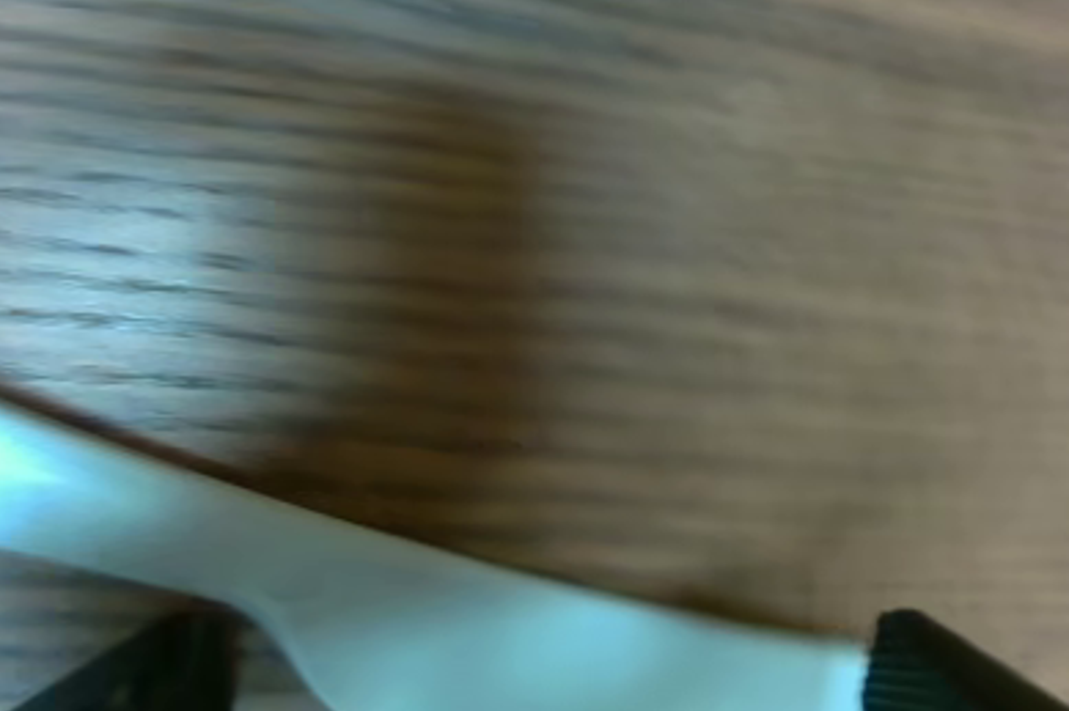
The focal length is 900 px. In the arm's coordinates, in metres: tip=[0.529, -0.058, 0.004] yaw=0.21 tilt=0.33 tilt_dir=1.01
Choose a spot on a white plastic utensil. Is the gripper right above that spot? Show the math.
White plastic utensil: pixel (474, 657)
Going straight down, the gripper lands at: (509, 605)
Gap right in the picture ≈ -0.004 m
Gap up in the picture ≈ -0.006 m
Picture right, in the arm's axes = (cos(yaw), sin(yaw)) = (cos(0.21), sin(0.21)) = (0.978, 0.208)
Picture up, in the arm's axes = (-sin(yaw), cos(yaw)) = (-0.208, 0.978)
Move = gap right × picture right + gap up × picture up = -0.004 × (0.978, 0.208) + (-0.006) × (-0.208, 0.978) = (-0.003, -0.007) m
Target = tip + move = (0.529, -0.058) + (-0.003, -0.007) = (0.526, -0.065) m
Length of the move = √((-0.003)² + (-0.007)²) = 0.008 m
Lined up (within 0.02 m)? 0.008 < 0.02, so yes
